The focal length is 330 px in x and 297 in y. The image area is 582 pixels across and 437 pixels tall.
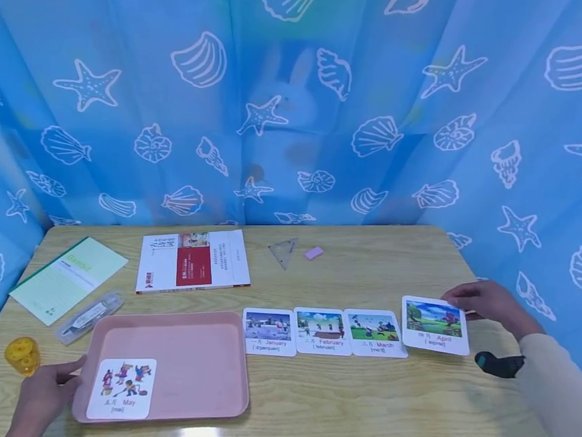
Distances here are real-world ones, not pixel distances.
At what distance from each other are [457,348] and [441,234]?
367 millimetres

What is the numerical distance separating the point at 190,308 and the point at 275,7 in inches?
22.98

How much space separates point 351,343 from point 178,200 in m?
0.483

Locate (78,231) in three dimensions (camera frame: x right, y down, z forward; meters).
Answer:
(-0.529, 0.037, 0.756)

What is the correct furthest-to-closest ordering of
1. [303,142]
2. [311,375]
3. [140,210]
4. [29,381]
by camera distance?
1. [140,210]
2. [303,142]
3. [311,375]
4. [29,381]

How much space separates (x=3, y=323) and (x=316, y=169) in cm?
71.1

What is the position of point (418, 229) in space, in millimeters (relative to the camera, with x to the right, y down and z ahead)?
(323, 32, 929)

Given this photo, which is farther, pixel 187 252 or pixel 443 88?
pixel 187 252

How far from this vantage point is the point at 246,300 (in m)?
0.676

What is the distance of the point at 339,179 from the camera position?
0.756 m

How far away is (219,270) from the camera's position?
70.9 cm

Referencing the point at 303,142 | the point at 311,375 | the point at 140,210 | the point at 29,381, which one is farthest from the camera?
the point at 140,210

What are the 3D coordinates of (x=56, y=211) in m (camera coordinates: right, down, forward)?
(-0.576, -0.020, 0.735)

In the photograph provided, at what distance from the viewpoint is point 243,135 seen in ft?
2.086

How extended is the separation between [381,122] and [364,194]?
0.204 m

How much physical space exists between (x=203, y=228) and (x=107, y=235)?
0.777 ft

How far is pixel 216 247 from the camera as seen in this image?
2.484ft

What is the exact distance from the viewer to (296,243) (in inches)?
32.27

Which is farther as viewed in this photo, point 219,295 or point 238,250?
point 238,250

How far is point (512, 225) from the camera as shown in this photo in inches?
31.03

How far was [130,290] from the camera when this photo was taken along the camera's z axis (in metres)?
0.641

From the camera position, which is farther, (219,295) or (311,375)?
(219,295)

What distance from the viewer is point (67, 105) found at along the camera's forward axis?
0.499m
